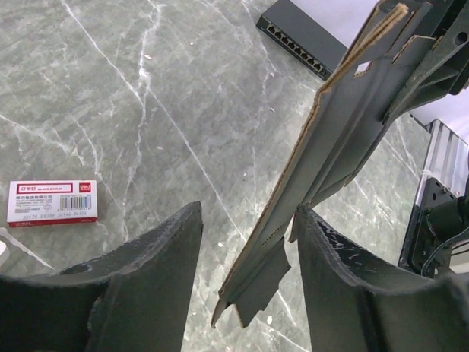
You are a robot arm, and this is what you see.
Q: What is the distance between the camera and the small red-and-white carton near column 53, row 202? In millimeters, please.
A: 292
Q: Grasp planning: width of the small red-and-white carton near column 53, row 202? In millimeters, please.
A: 41
